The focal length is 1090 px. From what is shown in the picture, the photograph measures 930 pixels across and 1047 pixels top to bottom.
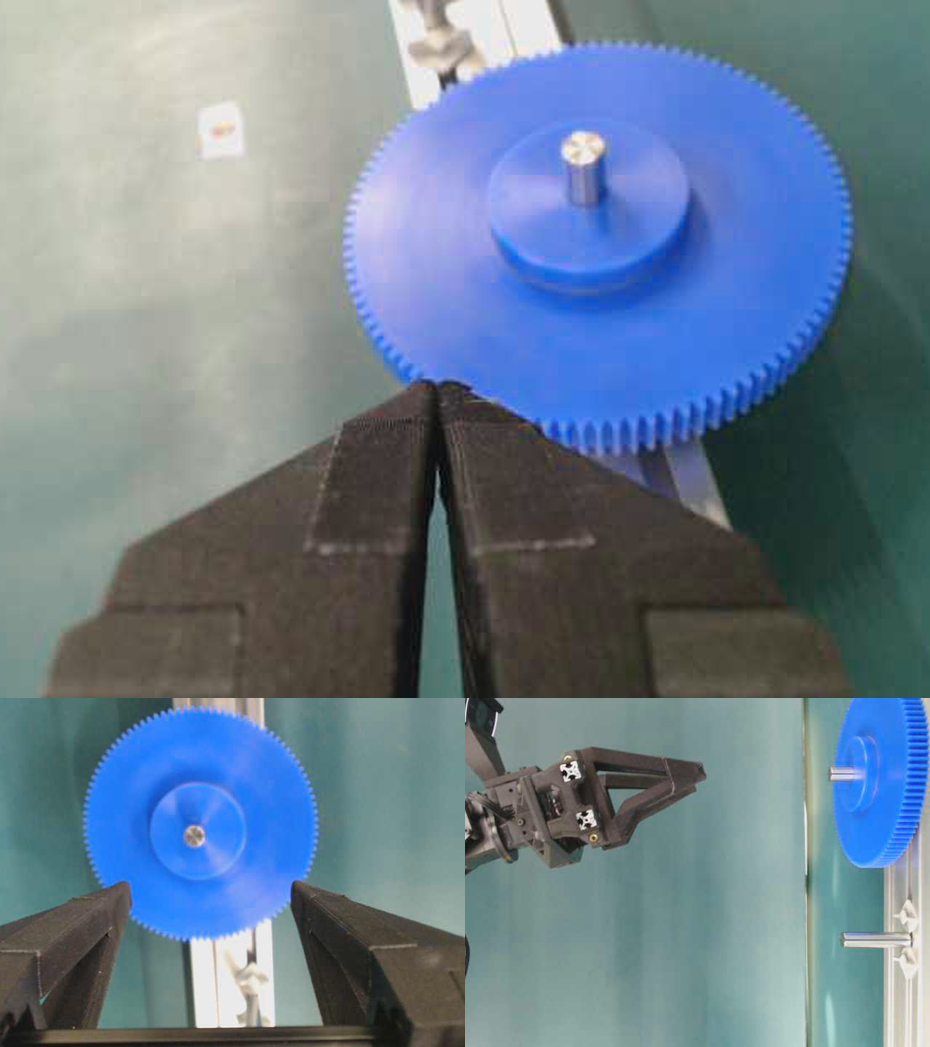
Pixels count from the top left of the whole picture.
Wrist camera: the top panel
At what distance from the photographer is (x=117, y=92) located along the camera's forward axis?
0.463 metres

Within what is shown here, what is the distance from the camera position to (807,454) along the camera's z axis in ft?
1.052

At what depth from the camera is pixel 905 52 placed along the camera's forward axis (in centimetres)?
40.5

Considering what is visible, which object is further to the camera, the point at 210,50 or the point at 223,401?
the point at 210,50

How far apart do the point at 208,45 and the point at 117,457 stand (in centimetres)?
20.2

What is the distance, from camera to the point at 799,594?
29.7cm

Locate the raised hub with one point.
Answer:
(587, 203)

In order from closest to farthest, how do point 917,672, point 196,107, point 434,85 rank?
point 917,672
point 434,85
point 196,107

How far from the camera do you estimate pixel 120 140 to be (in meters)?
0.445

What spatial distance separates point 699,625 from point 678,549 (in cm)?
1.3

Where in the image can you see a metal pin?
(583, 165)

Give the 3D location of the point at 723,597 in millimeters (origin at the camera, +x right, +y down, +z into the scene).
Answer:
(20, 19, 84)

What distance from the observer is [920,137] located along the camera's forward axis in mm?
381

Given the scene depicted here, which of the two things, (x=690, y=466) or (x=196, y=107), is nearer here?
(x=690, y=466)

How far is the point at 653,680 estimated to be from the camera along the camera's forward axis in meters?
0.078

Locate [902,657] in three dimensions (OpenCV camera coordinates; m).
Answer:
(0.113, 0.080, 0.284)

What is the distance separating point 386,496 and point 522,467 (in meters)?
0.015

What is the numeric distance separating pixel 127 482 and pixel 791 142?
22.6cm

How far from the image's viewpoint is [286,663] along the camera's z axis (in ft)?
0.258
